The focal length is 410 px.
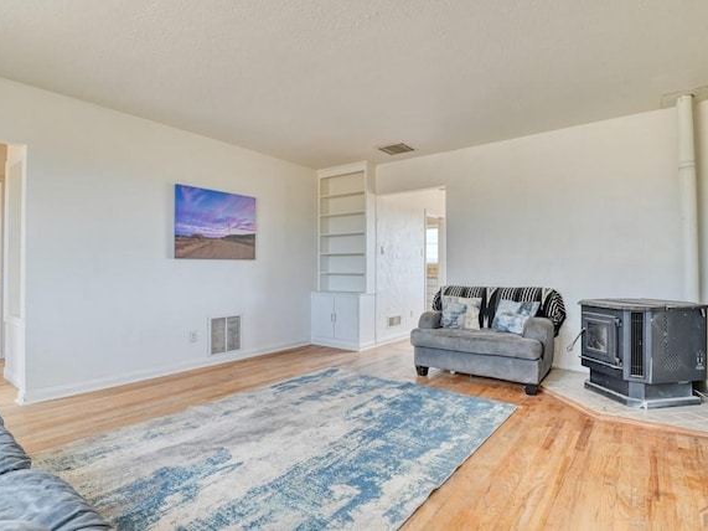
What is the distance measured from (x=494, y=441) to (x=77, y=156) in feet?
12.9

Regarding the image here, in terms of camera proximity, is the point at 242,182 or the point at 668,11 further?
the point at 242,182

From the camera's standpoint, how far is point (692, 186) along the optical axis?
134 inches

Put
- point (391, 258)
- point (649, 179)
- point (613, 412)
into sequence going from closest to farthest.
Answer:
point (613, 412), point (649, 179), point (391, 258)

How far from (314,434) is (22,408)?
2342 mm

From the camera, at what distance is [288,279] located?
5.49m

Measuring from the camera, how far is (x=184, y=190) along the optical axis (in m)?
4.22

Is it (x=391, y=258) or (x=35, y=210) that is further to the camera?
(x=391, y=258)

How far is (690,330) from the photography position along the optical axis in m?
2.99

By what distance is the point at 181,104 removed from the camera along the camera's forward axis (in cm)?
356

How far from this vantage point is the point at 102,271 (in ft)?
12.0

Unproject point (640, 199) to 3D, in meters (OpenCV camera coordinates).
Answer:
(2.66, -0.62, 3.81)

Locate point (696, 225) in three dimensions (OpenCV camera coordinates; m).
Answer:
(2.83, -0.33, 3.40)

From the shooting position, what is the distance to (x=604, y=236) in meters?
4.00

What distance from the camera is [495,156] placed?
4.67 meters

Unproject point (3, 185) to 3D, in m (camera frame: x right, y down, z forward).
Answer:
(-4.09, -0.93, 4.72)

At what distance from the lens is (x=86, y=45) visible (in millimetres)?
2619

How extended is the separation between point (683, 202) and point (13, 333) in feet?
19.2

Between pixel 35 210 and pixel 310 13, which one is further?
pixel 35 210

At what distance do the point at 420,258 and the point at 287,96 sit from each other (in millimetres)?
3959

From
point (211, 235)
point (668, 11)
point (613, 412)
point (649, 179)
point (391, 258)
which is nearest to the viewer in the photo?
point (668, 11)

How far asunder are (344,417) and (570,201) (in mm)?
3151

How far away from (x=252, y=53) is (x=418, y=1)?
3.79 feet
